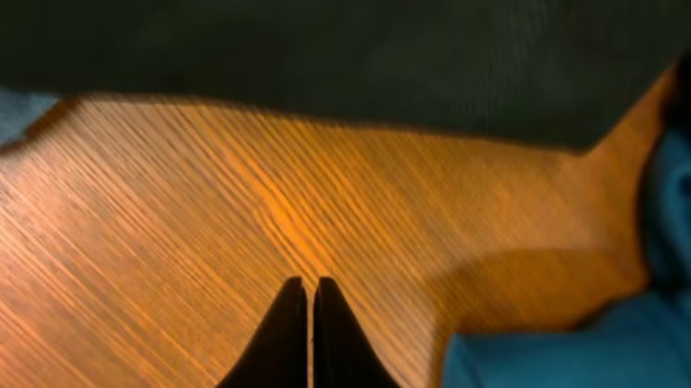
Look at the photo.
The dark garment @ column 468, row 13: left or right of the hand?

right

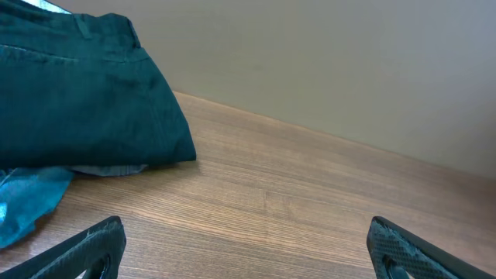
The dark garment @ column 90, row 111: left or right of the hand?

left

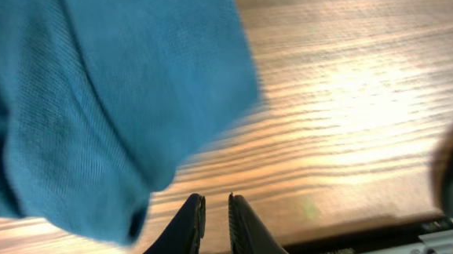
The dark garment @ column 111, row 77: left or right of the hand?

left

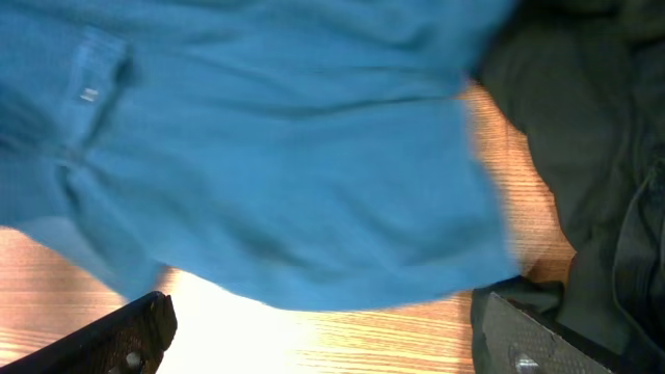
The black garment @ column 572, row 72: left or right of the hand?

right

